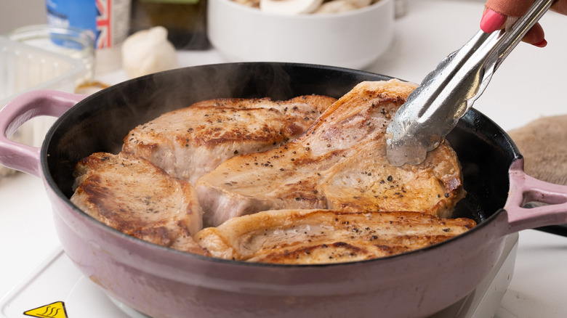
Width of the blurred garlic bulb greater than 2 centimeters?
yes
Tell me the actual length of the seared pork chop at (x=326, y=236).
~14.8 centimeters
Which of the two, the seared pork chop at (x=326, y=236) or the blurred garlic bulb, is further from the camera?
the blurred garlic bulb
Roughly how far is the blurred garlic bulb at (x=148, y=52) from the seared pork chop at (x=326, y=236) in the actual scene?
~38.8 centimeters
